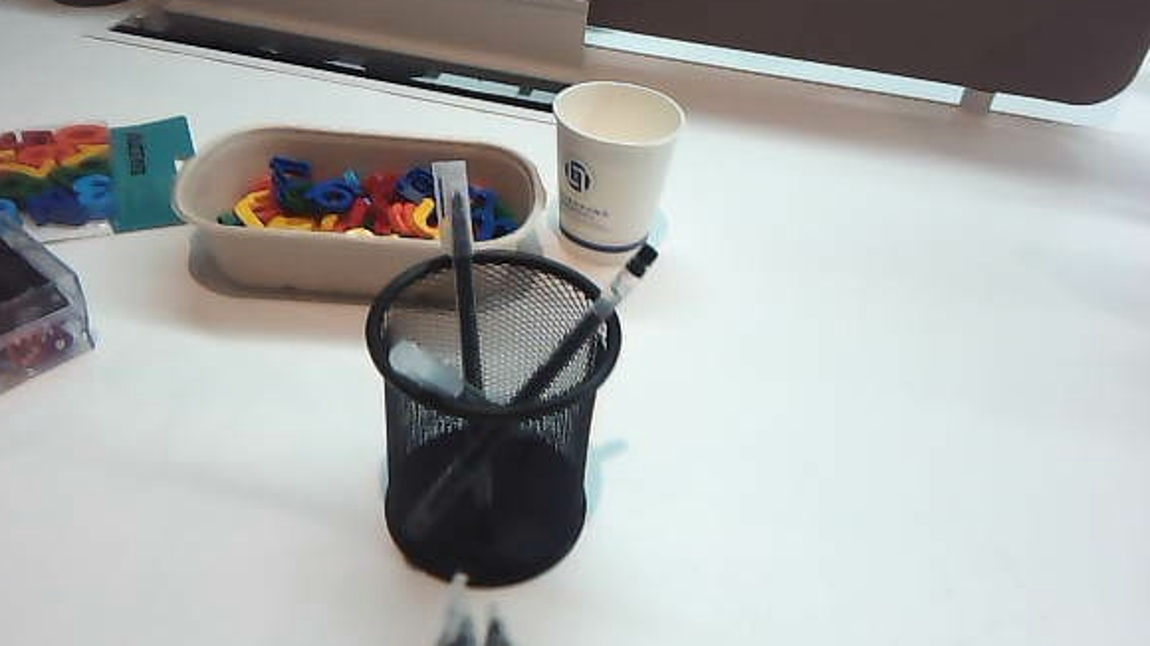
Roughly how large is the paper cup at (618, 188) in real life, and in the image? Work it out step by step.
Real span ≈ 9.7 cm
Edge pixels: (618, 82), (618, 250)
Span in the image = 250 − 82 = 168 px
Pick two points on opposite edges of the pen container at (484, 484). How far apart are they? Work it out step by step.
Real span ≈ 12.8 cm
Edge pixels: (493, 252), (493, 585)
Span in the image = 585 − 252 = 333 px
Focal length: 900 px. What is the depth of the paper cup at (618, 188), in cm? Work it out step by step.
Depth = focal length × real span ÷ span in the image = 900 × 9.7 ÷ 168 = 52.0 cm
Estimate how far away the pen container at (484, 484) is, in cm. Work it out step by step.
Depth = focal length × real span ÷ span in the image = 900 × 12.8 ÷ 333 = 34.6 cm
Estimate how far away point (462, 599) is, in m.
0.342
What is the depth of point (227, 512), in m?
0.366
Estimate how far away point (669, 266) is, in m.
0.527
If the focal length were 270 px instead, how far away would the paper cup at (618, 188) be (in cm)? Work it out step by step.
Depth = focal length × real span ÷ span in the image = 270 × 9.7 ÷ 168 = 15.6 cm
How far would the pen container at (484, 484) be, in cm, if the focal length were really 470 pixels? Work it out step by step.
Depth = focal length × real span ÷ span in the image = 470 × 12.8 ÷ 333 = 18.1 cm
